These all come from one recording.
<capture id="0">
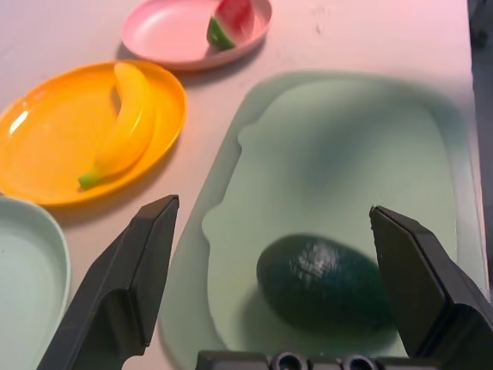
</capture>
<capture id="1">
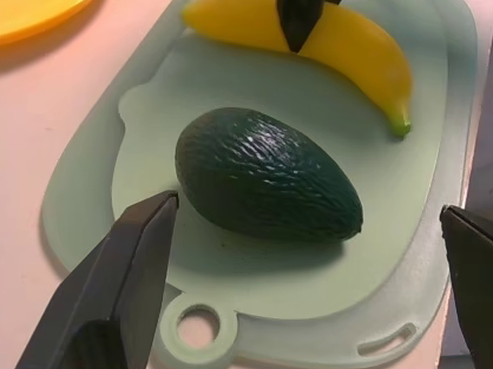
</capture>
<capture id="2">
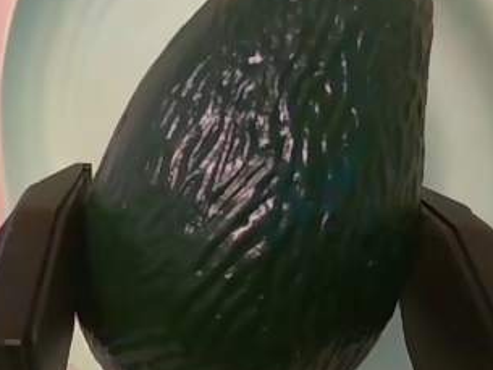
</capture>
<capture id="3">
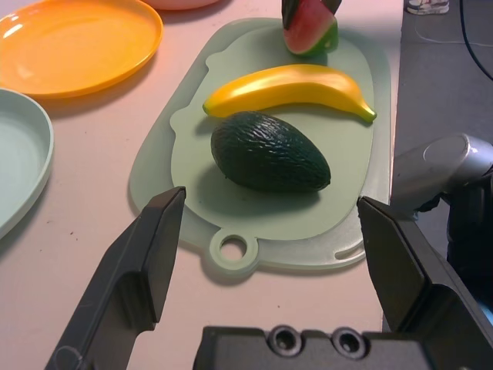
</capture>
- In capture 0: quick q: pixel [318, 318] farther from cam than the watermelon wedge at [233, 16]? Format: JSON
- {"estimate": false}
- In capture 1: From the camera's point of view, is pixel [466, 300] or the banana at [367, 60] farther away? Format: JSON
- {"estimate": "banana at [367, 60]"}
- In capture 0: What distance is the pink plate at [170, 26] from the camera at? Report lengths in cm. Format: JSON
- {"estimate_cm": 45.4}
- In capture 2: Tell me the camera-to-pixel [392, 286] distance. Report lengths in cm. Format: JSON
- {"estimate_cm": 10.3}
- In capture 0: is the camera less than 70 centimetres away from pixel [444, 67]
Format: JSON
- {"estimate": true}
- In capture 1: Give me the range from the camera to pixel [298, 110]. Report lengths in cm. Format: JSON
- {"estimate_cm": 28.2}
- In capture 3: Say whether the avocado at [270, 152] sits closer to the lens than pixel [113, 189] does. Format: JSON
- {"estimate": true}
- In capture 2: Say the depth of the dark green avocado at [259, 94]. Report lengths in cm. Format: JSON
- {"estimate_cm": 9.4}
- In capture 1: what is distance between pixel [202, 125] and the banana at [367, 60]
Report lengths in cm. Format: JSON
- {"estimate_cm": 12.3}
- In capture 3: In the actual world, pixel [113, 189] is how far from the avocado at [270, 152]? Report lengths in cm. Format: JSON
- {"estimate_cm": 13.7}
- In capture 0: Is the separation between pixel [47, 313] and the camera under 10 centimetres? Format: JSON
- {"estimate": false}
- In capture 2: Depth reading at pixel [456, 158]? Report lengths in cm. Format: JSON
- {"estimate_cm": 16.0}
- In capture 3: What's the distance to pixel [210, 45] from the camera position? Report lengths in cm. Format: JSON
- {"estimate_cm": 36.8}
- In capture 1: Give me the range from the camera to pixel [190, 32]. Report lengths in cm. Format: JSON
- {"estimate_cm": 32.0}
